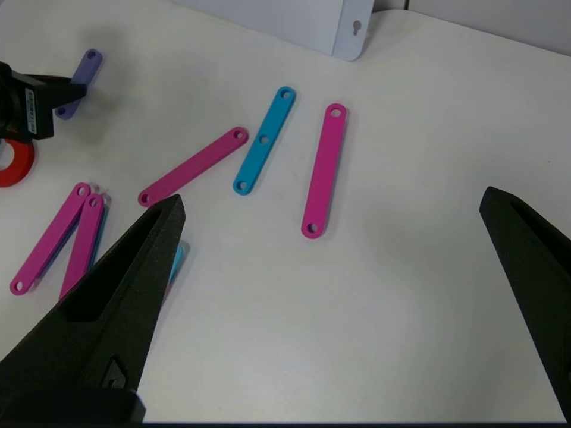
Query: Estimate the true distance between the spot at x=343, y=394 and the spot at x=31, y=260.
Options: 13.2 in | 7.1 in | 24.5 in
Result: 13.2 in
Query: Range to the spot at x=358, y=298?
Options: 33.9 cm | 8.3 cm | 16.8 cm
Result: 33.9 cm
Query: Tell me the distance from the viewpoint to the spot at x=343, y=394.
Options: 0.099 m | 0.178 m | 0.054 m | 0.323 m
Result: 0.323 m
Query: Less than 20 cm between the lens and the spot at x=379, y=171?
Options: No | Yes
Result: No
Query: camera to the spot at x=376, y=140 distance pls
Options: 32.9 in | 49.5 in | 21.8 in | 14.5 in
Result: 14.5 in
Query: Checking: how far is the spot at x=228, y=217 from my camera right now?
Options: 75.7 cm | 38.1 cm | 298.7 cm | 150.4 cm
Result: 38.1 cm
